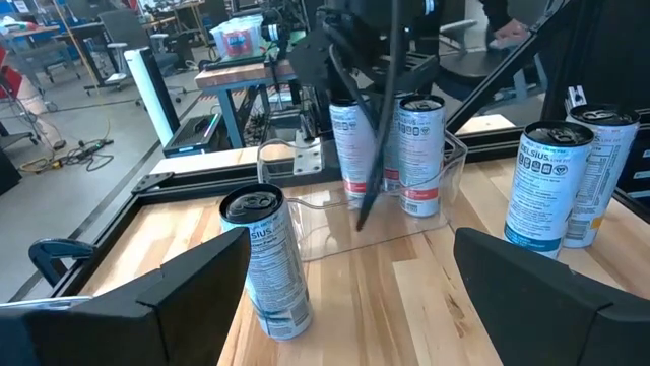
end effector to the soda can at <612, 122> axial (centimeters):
21
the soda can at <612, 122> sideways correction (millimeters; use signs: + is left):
-258
